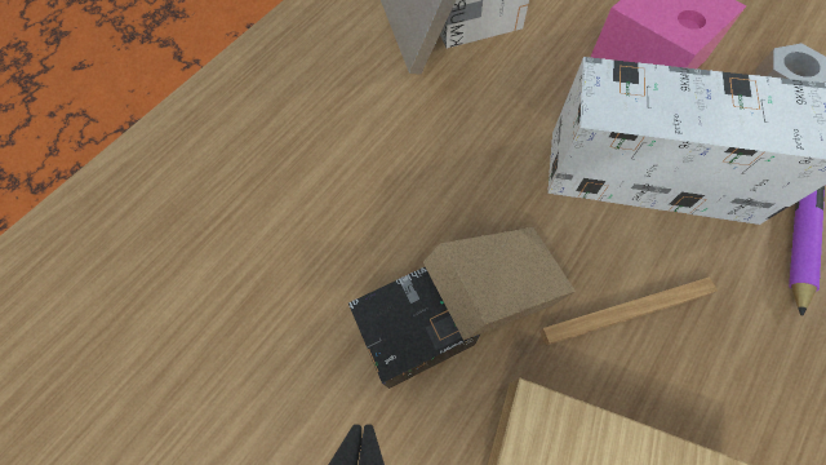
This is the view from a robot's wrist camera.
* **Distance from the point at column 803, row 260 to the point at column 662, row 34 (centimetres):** 17 centimetres
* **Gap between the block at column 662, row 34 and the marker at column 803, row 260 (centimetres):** 10 centimetres
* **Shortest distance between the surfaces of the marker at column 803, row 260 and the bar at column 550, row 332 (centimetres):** 5 centimetres
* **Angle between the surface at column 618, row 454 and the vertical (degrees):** 90 degrees
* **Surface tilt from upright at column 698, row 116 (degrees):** 90 degrees
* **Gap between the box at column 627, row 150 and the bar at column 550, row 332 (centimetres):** 5 centimetres
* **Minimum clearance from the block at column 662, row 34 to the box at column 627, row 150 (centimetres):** 4 centimetres
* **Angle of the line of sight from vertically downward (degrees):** 24 degrees
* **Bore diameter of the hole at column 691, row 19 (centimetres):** 2 centimetres
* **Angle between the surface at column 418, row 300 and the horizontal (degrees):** 0 degrees
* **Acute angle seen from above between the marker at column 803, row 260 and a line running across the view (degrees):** 67 degrees
